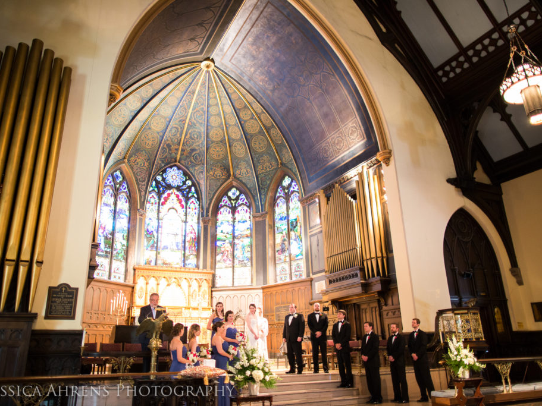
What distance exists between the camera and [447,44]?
35.2ft

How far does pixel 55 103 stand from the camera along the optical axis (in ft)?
20.1

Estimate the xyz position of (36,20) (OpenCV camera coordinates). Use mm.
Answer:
(-3760, -2930, 6593)

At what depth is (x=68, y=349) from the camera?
212 inches

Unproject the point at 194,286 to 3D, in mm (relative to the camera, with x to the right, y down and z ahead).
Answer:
(-2708, 2959, 14758)

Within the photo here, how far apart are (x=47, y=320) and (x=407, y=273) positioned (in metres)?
7.09

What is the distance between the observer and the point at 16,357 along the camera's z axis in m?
5.03

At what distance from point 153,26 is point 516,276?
1109 cm

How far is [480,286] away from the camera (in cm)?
1075

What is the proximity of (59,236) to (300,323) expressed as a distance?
514cm

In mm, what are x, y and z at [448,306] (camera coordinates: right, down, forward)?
(3991, 2333, 9522)

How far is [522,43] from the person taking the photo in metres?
9.45

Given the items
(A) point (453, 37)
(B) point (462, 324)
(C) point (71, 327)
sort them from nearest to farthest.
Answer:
(C) point (71, 327) → (B) point (462, 324) → (A) point (453, 37)

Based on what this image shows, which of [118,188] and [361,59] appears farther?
[118,188]

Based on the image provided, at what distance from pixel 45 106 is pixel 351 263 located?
794 centimetres

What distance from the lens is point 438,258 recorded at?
9879mm

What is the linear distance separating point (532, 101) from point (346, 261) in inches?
224

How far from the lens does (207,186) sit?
16.5 meters

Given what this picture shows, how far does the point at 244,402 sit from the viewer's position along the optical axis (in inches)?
215

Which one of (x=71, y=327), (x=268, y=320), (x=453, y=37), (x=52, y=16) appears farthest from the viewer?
(x=268, y=320)

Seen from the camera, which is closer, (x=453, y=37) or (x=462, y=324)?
(x=462, y=324)

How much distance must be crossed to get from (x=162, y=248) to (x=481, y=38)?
1187 cm

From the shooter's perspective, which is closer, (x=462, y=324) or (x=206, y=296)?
(x=462, y=324)
